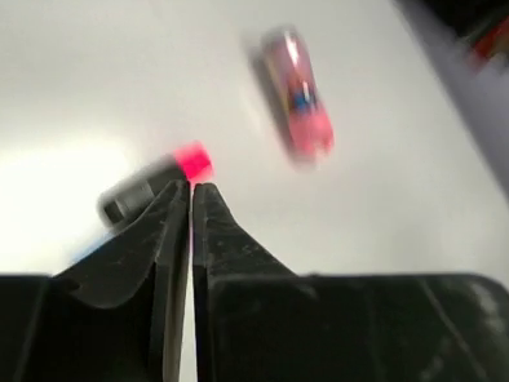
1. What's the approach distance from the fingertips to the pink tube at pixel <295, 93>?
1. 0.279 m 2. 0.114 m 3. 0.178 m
1
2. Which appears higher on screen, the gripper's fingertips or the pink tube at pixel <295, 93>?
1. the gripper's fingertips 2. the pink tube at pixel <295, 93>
2
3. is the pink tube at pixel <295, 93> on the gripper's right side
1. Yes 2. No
1
